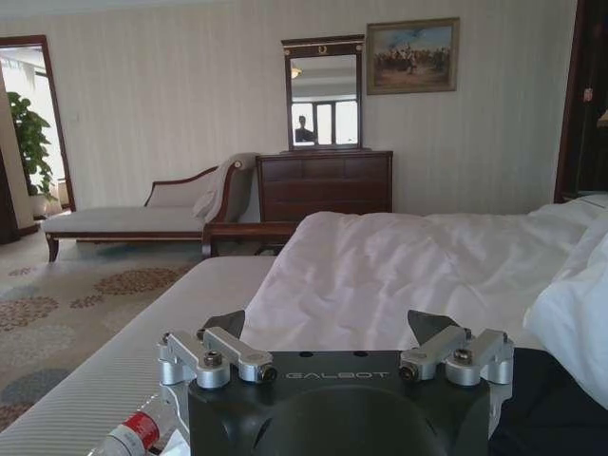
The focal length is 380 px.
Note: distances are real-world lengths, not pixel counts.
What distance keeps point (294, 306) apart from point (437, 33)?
3427 mm

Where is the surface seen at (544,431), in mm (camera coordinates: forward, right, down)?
(398, 255, 212)

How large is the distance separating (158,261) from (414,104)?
2.722 m

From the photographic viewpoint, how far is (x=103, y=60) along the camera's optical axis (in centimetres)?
363.7

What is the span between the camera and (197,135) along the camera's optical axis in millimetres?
3717

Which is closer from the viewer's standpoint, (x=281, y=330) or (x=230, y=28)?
(x=281, y=330)

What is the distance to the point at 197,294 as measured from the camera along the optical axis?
1338 millimetres

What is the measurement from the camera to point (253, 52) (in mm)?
3493

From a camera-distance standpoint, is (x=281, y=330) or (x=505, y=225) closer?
(x=281, y=330)

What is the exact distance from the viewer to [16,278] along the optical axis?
9.624 ft

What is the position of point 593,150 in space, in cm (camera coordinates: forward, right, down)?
(321.4, 248.3, -71.5)

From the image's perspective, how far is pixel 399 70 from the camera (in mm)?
3401

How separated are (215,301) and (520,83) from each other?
3432mm

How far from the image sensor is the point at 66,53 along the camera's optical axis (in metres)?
3.657

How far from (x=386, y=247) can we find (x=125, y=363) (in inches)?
31.08

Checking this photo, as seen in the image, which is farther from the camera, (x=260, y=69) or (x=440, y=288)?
(x=260, y=69)

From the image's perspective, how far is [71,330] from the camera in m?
2.068

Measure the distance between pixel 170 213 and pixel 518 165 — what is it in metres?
3.264

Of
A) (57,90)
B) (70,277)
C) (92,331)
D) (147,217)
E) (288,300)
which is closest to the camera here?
(288,300)

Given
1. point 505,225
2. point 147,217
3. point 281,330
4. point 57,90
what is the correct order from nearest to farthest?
point 281,330 → point 505,225 → point 147,217 → point 57,90

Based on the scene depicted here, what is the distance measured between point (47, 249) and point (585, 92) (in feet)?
17.173

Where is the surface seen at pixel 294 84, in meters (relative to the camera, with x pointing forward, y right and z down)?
(3.473, -0.110, -1.386)

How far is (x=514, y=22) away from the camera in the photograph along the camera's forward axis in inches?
127.39
